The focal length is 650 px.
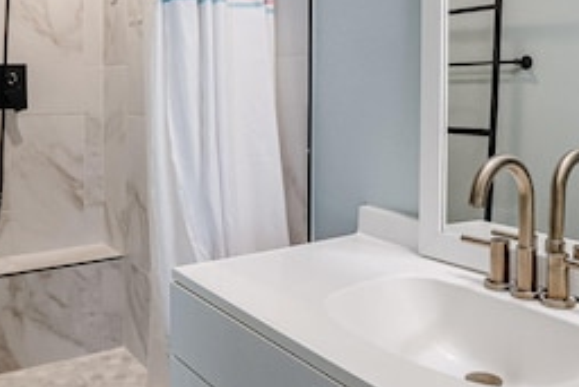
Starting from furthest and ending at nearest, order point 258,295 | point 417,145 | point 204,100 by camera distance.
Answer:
point 204,100
point 417,145
point 258,295

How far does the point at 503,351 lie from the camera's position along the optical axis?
1.07 metres

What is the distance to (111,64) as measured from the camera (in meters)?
2.71

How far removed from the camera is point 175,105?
5.19ft

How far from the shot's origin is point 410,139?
1381 mm

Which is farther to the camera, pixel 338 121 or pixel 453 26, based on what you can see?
pixel 338 121

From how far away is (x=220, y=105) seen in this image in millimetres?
1623

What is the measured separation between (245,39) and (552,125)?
0.82 metres

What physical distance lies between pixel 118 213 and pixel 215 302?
173 centimetres

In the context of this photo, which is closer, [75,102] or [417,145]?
[417,145]

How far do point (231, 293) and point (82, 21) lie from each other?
2016 mm

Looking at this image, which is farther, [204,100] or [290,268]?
[204,100]

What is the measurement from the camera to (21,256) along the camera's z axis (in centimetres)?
272

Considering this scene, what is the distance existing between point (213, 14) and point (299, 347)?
0.96m

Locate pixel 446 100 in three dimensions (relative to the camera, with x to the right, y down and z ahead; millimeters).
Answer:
(312, -188, 1272)

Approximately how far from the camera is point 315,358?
87 cm

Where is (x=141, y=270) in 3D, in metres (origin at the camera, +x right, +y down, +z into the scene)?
(-0.56, 0.28, 2.54)

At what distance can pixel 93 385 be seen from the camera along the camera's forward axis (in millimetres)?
2433

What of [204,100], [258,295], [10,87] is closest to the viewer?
[258,295]

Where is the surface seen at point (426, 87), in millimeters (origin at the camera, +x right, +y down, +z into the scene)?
(276, -219, 1289)

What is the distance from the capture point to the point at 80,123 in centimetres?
278

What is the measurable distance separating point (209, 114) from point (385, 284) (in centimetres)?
66

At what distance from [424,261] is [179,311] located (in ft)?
1.57
